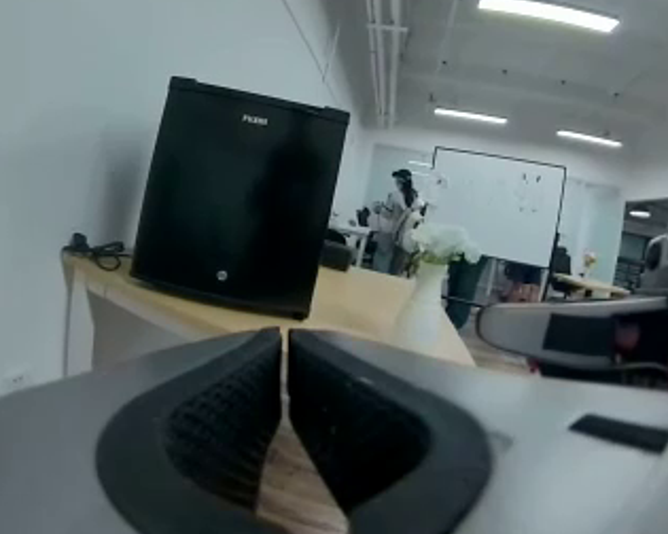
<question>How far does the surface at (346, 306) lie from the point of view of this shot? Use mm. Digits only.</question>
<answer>993</answer>
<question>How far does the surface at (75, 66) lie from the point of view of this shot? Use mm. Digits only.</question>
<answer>512</answer>
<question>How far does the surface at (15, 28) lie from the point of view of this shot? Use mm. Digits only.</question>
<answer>332</answer>
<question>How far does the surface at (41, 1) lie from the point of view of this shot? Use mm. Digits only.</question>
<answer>348</answer>
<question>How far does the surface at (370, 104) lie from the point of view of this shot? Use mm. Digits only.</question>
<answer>4656</answer>
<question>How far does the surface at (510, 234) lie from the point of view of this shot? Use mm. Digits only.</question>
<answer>2844</answer>
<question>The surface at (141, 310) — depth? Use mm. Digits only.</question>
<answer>683</answer>
